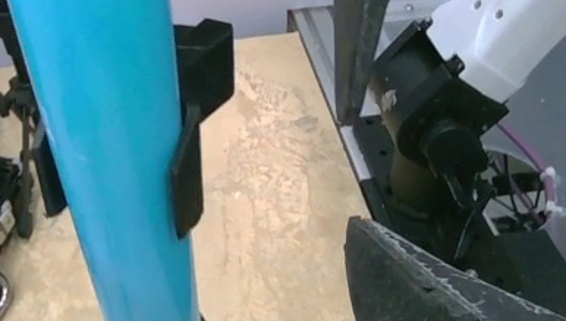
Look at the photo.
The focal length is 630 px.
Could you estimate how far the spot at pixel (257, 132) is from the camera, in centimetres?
60.7
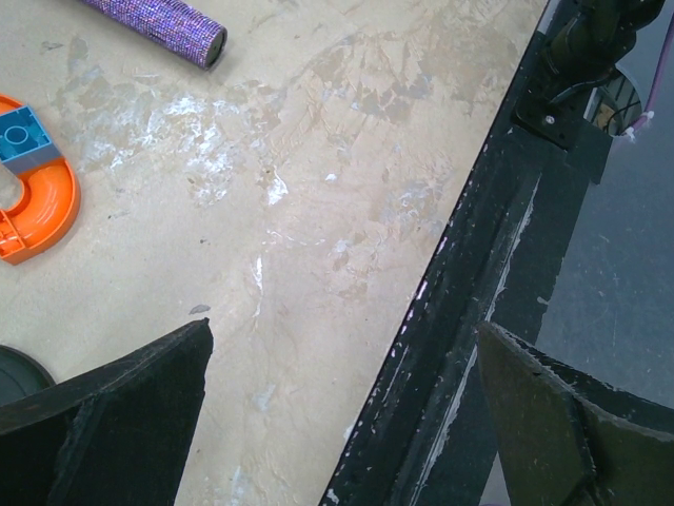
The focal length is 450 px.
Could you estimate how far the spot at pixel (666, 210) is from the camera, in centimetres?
44.7
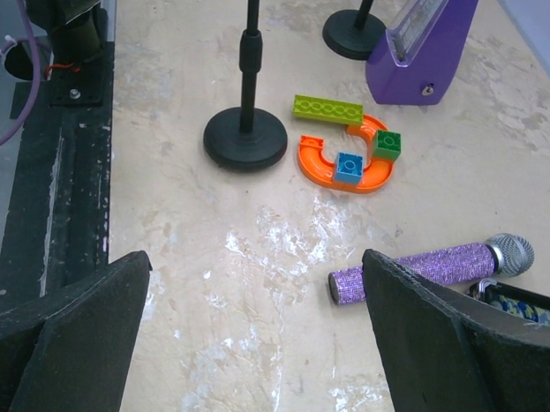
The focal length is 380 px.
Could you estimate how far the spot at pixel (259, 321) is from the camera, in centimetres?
40.7
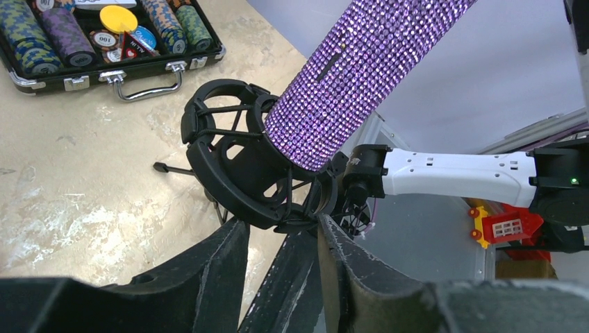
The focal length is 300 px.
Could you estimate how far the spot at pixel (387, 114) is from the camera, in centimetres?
76.5
